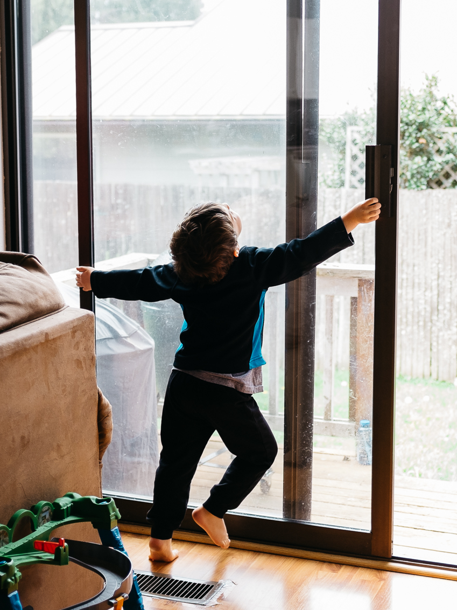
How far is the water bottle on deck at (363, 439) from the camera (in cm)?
221.9
